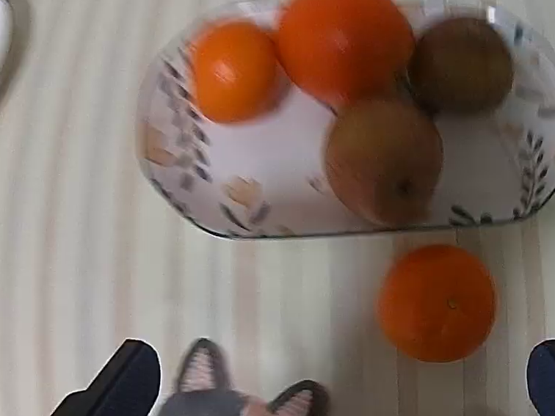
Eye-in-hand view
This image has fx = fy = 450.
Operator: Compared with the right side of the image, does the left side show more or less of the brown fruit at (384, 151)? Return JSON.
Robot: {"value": "less"}
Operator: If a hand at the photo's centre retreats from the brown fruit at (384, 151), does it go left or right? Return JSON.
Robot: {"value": "left"}
